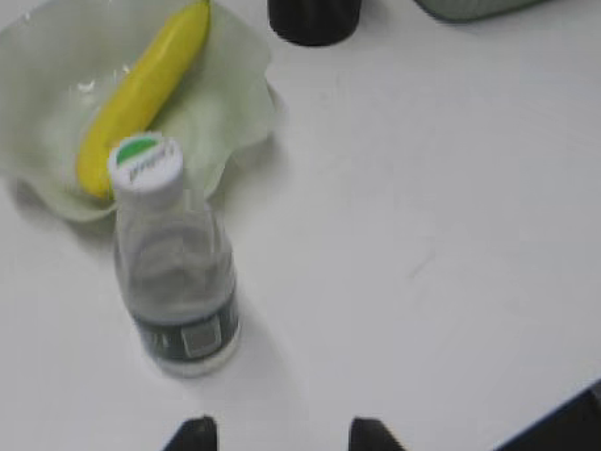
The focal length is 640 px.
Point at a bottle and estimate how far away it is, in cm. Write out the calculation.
Position in the image: (172, 263)
Edges: (115, 263), (230, 244)
Span in the image = √((230 - 115)² + (263 - 244)²) = 117 px
Actual span ≈ 5.4 cm
Distance = focal length · actual span / span in the image = 640 · 5.4 / 117 = 29.5 cm
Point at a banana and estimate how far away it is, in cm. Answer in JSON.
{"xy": [146, 86], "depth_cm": 45.3}
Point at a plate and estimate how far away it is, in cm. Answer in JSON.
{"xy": [3, 91], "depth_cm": 44.9}
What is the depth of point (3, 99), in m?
0.447
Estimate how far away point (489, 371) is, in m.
0.389
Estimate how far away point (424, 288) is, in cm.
41.7
